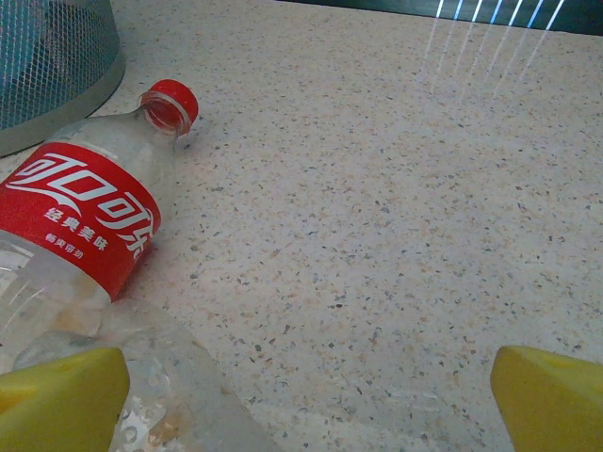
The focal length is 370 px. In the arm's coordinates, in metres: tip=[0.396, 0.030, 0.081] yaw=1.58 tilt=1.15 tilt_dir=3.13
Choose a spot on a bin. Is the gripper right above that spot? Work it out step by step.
Bin: pixel (47, 66)
Spot straight below the gripper: (300, 427)
Gap right in the image: about -0.156 m
Gap up in the image: about 0.187 m
Image right, in the arm's axes = (cos(yaw), sin(yaw)) = (cos(1.58), sin(1.58)) = (-0.009, 1.000)
Image up, in the arm's axes = (-sin(yaw), cos(yaw)) = (-1.000, -0.009)
Move = gap right * image right + gap up * image up = -0.156 * (-0.009, 1.000) + 0.187 * (-1.000, -0.009) = (-0.186, -0.158) m
Target = tip + move = (0.396, 0.030) + (-0.186, -0.158) = (0.210, -0.128) m
Length of the move = sqrt((-0.186)^2 + (-0.158)^2) = 0.244 m
Lined up (within 0.02 m)? 0.244 >= 0.02, so no
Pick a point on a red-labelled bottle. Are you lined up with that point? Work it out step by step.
Red-labelled bottle: pixel (85, 217)
Spot straight below the gripper: (300, 427)
Gap right in the image: about -0.084 m
Gap up in the image: about 0.062 m
Image right, in the arm's axes = (cos(yaw), sin(yaw)) = (cos(1.58), sin(1.58)) = (-0.009, 1.000)
Image up, in the arm's axes = (-sin(yaw), cos(yaw)) = (-1.000, -0.009)
Move = gap right * image right + gap up * image up = -0.084 * (-0.009, 1.000) + 0.062 * (-1.000, -0.009) = (-0.061, -0.085) m
Target = tip + move = (0.396, 0.030) + (-0.061, -0.085) = (0.335, -0.055) m
Length of the move = sqrt((-0.061)^2 + (-0.085)^2) = 0.105 m
Lined up (within 0.02 m)? 0.105 >= 0.02, so no
